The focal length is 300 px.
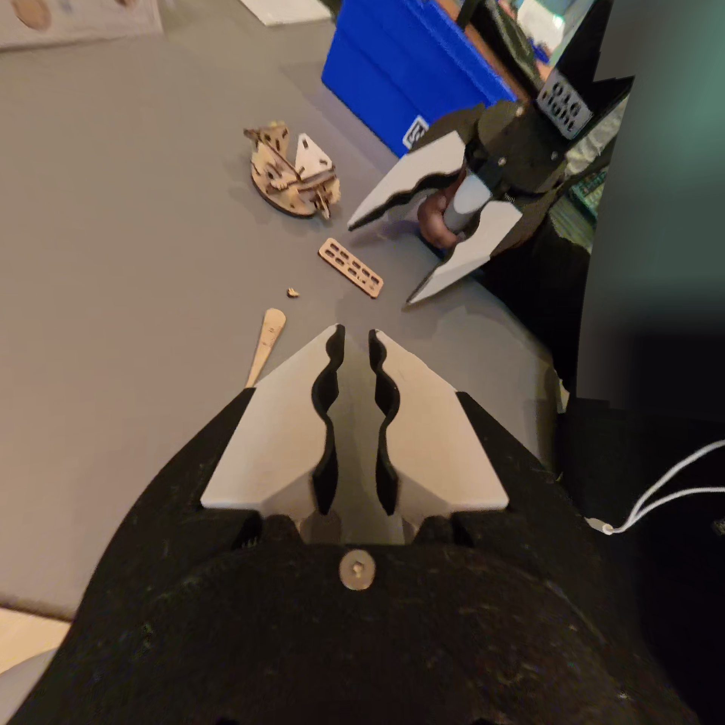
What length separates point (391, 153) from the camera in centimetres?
37.2

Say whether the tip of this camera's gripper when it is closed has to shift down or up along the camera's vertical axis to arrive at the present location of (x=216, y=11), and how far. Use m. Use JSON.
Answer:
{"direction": "up", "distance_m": 0.319}

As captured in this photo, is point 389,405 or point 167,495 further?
point 389,405

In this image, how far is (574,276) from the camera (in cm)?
32.2

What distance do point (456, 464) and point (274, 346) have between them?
123 millimetres

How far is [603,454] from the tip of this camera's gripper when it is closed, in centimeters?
24.0

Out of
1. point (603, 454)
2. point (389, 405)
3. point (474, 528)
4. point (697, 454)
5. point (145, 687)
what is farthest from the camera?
point (603, 454)

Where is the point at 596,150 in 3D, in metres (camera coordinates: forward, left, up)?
(1.488, -1.145, 1.039)

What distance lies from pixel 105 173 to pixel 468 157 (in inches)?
9.15

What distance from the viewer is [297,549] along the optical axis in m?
0.053

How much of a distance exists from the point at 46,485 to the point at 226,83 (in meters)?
0.307

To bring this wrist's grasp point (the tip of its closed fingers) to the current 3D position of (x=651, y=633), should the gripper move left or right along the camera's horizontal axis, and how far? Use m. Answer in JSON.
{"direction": "right", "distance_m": 0.170}

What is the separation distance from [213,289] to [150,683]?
157 millimetres

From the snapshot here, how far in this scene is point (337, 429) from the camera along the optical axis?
0.548 ft

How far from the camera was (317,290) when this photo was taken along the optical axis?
0.205m

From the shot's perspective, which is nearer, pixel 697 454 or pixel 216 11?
pixel 697 454

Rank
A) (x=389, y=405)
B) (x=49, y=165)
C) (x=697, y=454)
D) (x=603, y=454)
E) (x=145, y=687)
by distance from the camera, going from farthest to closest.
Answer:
(x=603, y=454)
(x=697, y=454)
(x=49, y=165)
(x=389, y=405)
(x=145, y=687)

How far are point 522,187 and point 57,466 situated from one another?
0.289 m

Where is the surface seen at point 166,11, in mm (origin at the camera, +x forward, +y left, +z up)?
(246, 158, 284)

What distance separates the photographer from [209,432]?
81mm

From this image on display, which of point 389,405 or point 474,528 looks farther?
point 389,405

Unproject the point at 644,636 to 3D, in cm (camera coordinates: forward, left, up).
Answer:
(18.0, -16.7, -16.2)

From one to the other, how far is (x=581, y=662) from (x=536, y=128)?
0.290 m

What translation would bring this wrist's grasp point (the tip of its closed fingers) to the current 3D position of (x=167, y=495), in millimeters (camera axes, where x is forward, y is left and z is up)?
(-88, 42, -43)

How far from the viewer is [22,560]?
9.0 centimetres

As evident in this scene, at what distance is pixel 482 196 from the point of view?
0.767ft

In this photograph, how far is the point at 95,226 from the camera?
0.143 metres
